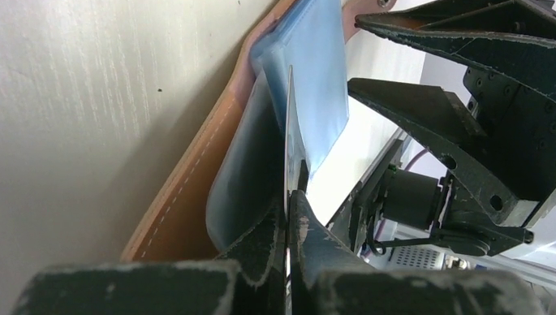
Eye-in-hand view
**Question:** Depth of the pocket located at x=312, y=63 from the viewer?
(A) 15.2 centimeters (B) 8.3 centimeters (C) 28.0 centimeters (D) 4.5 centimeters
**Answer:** A

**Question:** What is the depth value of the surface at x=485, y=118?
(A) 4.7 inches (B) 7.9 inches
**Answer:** B

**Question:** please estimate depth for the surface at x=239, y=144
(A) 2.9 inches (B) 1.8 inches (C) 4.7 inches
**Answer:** C

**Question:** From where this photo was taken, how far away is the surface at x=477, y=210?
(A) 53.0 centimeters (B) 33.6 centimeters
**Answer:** B

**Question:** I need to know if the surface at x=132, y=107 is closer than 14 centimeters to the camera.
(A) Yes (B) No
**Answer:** A

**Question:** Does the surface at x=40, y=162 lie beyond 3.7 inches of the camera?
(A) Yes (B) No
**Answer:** B

